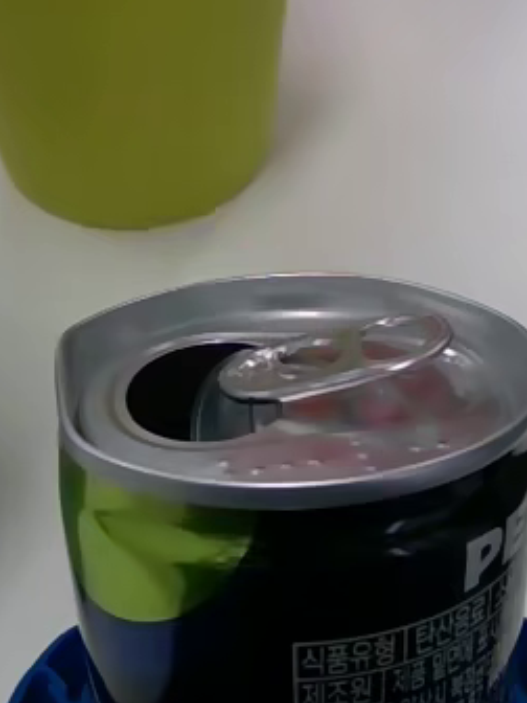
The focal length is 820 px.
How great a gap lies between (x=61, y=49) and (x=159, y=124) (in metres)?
0.059

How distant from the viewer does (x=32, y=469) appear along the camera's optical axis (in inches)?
14.35

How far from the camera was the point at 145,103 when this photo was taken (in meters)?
0.380

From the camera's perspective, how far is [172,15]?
0.345 metres

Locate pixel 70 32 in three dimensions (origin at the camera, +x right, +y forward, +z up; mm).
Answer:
(-80, 343, 132)

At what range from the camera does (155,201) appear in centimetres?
43.5

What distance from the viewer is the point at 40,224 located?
1.489ft

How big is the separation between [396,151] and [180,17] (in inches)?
6.95

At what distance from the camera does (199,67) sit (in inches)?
14.72

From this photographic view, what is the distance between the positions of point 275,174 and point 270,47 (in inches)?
3.25

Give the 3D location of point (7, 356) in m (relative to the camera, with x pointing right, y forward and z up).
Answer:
(-0.122, 0.401, -0.003)

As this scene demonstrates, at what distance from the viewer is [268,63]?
0.413 m

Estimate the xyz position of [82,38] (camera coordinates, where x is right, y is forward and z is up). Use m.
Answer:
(-0.075, 0.347, 0.130)

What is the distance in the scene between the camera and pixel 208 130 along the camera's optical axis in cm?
40.9

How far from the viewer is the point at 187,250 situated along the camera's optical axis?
0.439 metres
